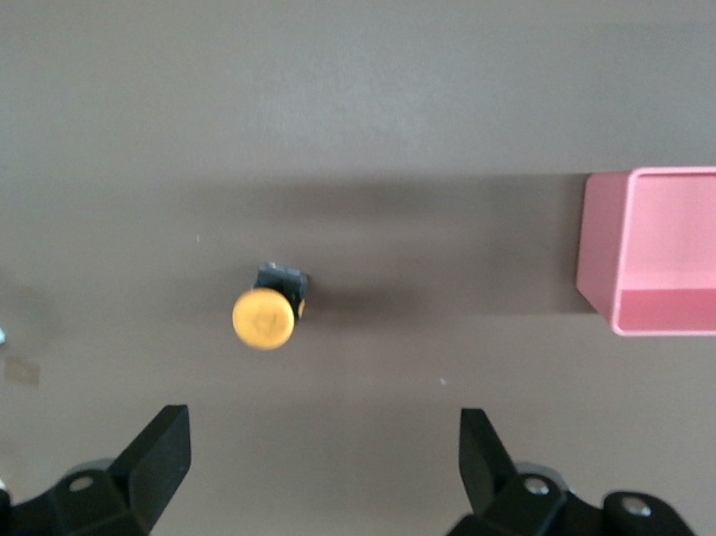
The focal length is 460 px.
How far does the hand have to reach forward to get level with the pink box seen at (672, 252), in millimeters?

197 mm forward.

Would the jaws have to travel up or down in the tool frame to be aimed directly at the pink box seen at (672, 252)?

The gripper should go up.

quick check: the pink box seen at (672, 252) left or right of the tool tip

Hmm, right.

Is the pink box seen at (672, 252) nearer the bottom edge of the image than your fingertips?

No.

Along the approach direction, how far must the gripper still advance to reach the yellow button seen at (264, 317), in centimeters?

About 12.6 cm, forward only.

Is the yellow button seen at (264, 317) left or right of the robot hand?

Confirmed: left.

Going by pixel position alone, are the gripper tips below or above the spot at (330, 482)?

The gripper tips appear above the spot at (330, 482) in the image.

